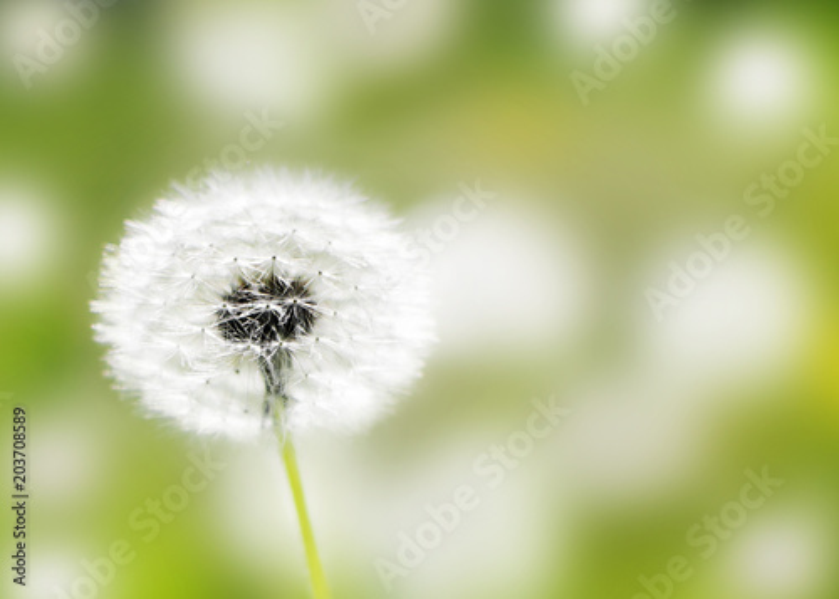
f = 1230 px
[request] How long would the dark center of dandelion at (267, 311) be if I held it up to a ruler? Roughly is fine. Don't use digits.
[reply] thirteen millimetres
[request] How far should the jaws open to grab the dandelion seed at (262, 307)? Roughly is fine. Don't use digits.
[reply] forty-five millimetres
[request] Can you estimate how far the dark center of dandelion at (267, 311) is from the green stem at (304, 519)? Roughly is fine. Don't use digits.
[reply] twenty-seven millimetres
